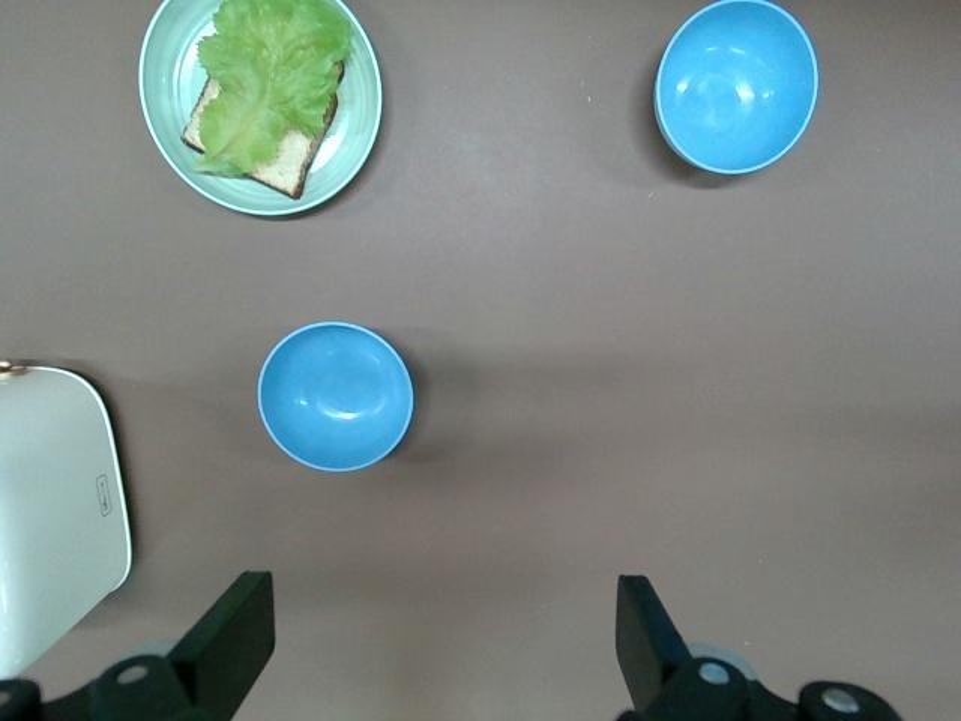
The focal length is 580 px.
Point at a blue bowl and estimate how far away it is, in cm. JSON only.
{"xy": [736, 89], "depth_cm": 50.8}
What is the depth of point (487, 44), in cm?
50.2
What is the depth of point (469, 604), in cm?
60.9
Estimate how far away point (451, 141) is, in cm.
51.7
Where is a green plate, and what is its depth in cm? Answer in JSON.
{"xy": [171, 74], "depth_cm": 48.6}
